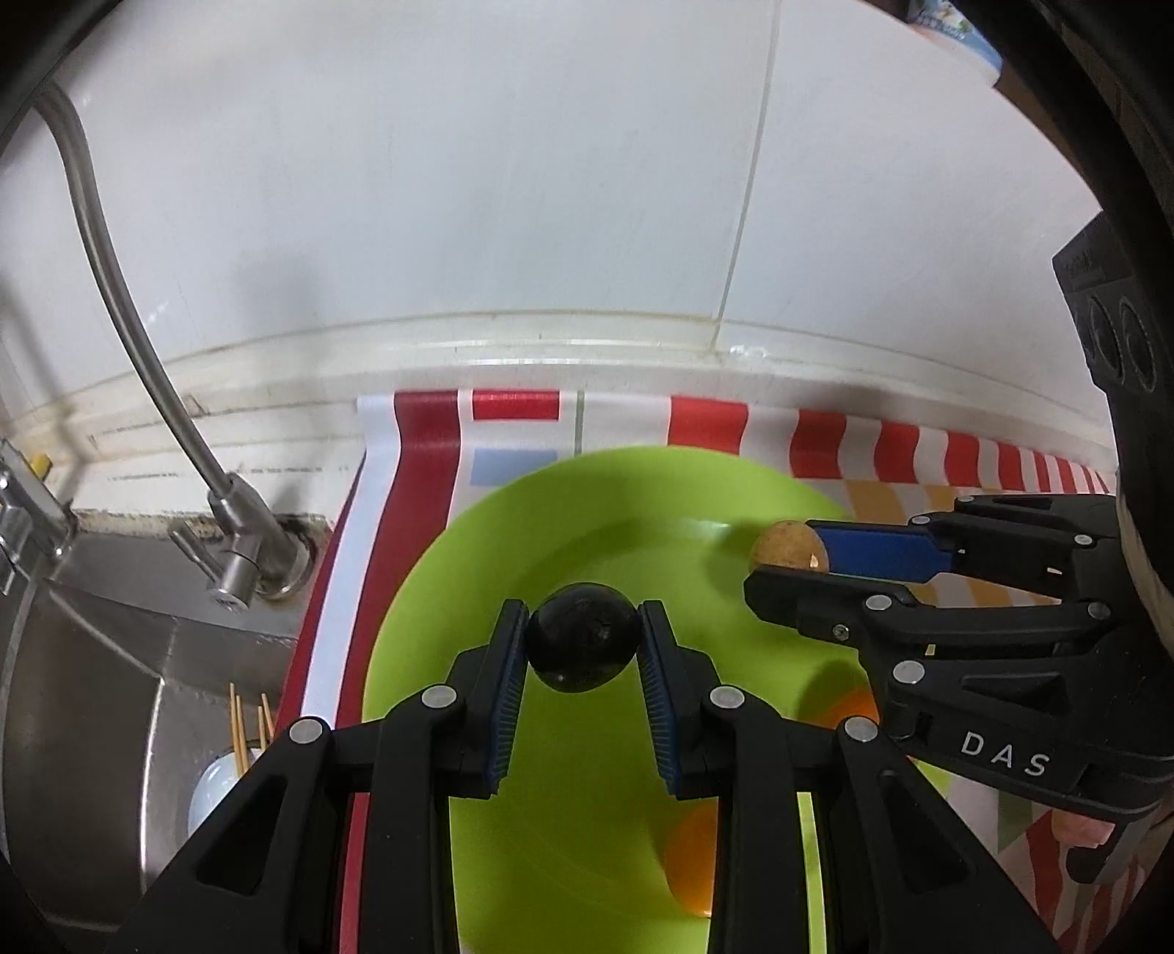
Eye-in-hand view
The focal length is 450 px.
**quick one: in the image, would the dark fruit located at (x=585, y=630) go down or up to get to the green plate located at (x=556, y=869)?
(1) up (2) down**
(2) down

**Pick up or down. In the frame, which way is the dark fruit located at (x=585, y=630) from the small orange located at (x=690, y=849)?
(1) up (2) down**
(1) up

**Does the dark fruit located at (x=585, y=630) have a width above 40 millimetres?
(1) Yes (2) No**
(2) No

